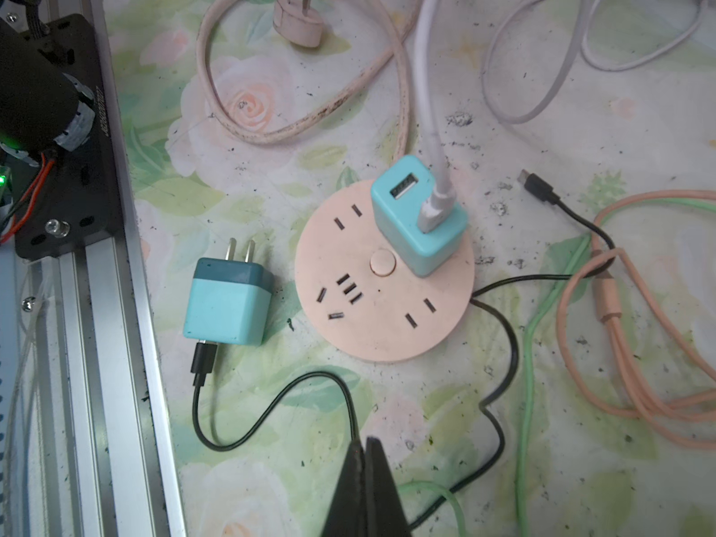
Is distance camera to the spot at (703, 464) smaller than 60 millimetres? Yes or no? No.
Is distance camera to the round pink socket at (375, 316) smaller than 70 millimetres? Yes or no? No.
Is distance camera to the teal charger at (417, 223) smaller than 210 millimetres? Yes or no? Yes.
